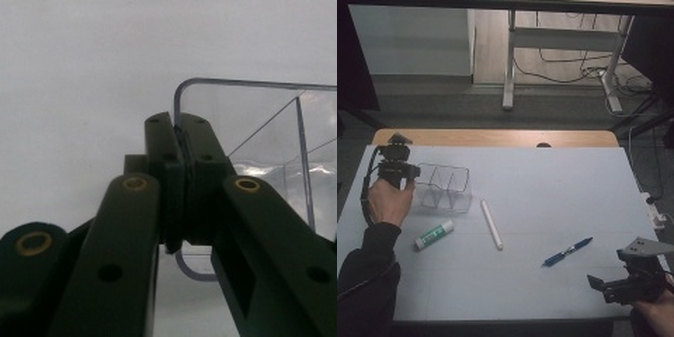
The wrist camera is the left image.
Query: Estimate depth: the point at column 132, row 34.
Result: 21.2 centimetres.
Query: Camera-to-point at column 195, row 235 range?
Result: 9.2 centimetres.
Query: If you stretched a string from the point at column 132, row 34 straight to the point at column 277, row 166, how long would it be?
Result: 13.5 centimetres.
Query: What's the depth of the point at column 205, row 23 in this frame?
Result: 22.4 centimetres.
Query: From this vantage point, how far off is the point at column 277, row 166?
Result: 20.9 centimetres.
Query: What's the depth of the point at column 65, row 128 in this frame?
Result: 18.8 centimetres.
